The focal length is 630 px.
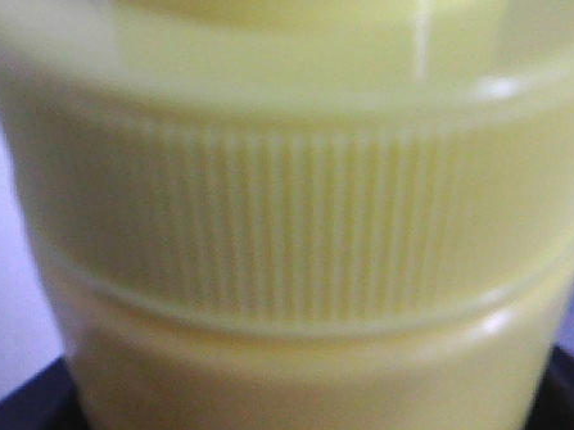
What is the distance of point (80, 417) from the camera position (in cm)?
7.5

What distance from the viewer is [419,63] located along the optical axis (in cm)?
7.1

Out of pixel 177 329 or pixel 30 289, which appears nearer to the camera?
pixel 177 329

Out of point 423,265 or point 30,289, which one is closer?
point 423,265

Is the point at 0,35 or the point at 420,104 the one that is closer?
the point at 420,104

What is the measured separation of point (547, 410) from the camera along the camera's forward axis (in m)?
0.073

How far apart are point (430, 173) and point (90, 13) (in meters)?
0.050

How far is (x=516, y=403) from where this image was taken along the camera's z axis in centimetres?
7.2

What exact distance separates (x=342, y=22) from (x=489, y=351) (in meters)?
0.041

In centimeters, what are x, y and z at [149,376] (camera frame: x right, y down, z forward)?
(-1.4, 1.6, 6.5)

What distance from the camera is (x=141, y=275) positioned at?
0.204 feet

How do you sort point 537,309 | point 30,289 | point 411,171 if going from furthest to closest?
point 30,289
point 537,309
point 411,171

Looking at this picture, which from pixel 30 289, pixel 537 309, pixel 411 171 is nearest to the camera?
pixel 411 171

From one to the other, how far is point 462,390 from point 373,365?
0.010 metres

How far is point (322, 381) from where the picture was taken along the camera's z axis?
6.0 cm

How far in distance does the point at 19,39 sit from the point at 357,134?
0.173 feet

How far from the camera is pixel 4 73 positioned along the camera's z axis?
0.255 feet

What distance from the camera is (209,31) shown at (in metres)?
0.072

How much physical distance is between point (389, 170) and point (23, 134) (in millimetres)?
39

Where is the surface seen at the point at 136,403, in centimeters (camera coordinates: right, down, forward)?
(-1.5, 1.9, 6.8)

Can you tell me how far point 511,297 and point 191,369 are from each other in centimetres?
4.4

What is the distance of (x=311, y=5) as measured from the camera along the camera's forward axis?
7.4 centimetres

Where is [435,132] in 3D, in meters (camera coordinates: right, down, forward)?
(0.014, -0.008, 0.060)
